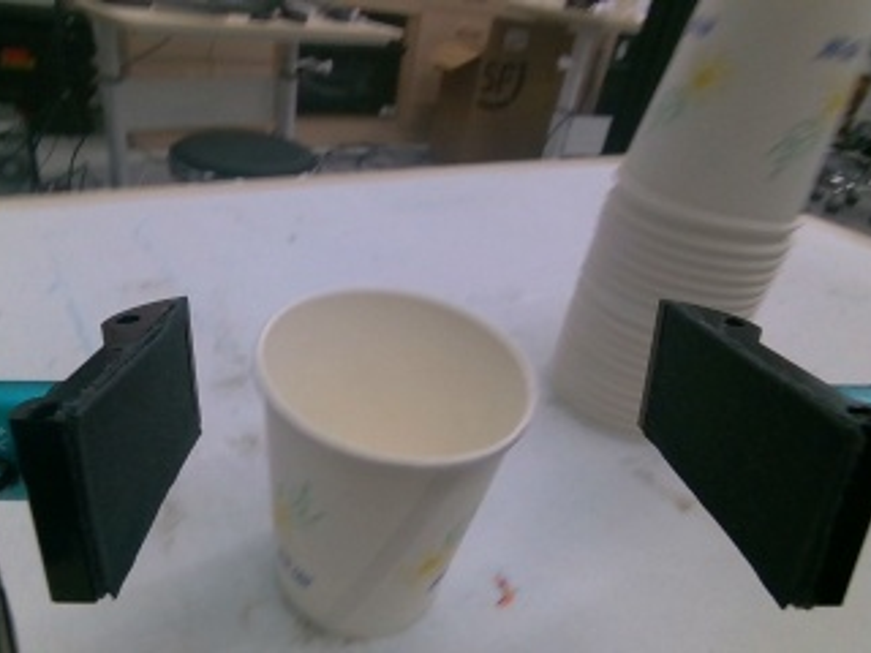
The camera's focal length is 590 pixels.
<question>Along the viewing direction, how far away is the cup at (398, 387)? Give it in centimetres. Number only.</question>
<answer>17.1</answer>
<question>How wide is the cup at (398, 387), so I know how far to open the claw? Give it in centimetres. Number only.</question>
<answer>5.9</answer>
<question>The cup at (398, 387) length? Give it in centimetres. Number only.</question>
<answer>9.4</answer>
